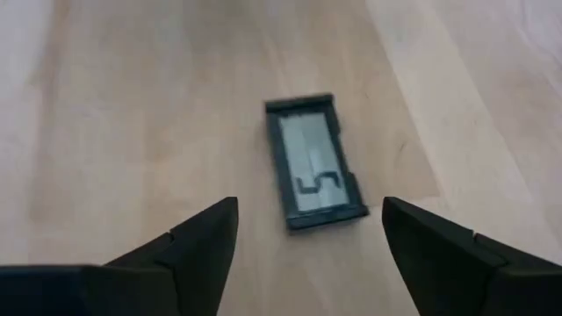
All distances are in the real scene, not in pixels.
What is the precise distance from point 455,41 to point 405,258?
0.514 feet

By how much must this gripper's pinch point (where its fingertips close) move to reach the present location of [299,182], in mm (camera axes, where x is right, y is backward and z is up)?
(-3, -17, 9)

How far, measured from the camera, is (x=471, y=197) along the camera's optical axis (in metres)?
0.138

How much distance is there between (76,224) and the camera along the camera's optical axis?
12.4cm

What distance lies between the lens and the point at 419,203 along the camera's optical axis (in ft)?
0.445

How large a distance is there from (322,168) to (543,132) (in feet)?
0.427

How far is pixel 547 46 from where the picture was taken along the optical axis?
182 mm

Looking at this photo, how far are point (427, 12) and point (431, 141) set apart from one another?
3.91 inches

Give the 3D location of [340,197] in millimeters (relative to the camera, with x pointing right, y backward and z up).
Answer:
(25, -122, -16)

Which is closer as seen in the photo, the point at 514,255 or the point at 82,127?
the point at 514,255

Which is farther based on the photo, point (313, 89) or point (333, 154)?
point (313, 89)

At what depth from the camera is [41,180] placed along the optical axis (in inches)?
5.16

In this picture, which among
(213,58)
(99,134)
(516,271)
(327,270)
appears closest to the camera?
(516,271)

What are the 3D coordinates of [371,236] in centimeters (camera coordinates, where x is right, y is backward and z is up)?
(4.0, -12.8, -3.5)

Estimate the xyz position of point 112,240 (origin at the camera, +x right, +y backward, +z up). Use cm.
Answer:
(-7.3, -12.2, -3.5)

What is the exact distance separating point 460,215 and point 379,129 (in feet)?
0.185

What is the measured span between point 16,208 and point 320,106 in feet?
0.479

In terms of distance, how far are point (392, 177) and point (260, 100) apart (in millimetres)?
79

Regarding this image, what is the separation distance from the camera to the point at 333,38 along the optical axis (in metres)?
0.175

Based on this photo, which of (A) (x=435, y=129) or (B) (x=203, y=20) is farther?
(B) (x=203, y=20)

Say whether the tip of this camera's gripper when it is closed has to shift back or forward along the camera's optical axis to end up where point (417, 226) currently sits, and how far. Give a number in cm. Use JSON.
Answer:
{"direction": "back", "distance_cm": 2.7}

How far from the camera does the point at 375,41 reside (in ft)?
0.578

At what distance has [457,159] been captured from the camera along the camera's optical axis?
0.146 meters

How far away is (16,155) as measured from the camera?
0.443 ft

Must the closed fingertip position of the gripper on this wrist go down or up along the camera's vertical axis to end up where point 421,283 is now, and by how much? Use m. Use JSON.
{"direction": "down", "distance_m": 0.017}

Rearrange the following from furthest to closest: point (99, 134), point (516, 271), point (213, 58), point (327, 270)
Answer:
1. point (213, 58)
2. point (99, 134)
3. point (327, 270)
4. point (516, 271)

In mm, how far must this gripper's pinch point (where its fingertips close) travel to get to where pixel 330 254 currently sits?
30
